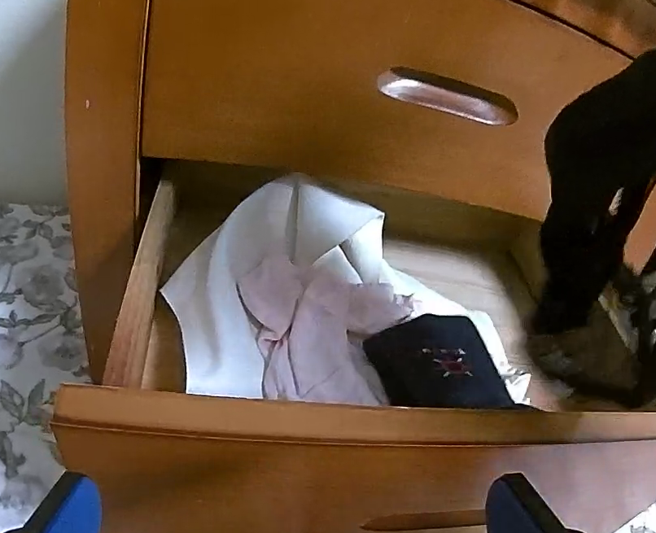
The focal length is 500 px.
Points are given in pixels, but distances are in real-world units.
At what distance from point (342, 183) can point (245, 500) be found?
0.25 m

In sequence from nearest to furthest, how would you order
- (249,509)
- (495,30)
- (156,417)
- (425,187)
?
(156,417)
(249,509)
(495,30)
(425,187)

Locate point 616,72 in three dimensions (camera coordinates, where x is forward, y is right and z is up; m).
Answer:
(0.288, 0.200, 0.141)

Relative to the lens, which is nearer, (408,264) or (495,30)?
(495,30)

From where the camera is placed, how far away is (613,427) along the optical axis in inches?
8.18

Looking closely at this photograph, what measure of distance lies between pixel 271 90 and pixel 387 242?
0.720ft

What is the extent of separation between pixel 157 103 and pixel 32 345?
0.34 m

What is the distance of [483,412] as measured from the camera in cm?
19.5

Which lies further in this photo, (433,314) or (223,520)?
(433,314)

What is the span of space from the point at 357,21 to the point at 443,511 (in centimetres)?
26.8

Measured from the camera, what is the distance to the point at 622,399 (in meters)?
0.33

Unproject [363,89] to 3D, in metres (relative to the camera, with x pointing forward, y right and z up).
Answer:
(0.290, 0.022, 0.108)

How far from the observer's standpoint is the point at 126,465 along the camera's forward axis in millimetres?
167

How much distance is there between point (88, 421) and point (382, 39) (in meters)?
0.25

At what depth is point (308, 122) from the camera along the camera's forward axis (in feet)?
0.98

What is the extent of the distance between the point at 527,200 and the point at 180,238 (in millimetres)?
269

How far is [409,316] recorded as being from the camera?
343 millimetres

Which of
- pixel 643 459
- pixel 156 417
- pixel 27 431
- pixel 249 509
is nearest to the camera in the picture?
pixel 156 417

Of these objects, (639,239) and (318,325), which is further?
(639,239)

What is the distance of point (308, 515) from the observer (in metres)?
0.21

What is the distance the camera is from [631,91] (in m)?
0.16

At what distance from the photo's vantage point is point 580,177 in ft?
0.59

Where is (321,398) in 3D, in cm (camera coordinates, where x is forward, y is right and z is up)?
(26.7, -0.3, -7.2)
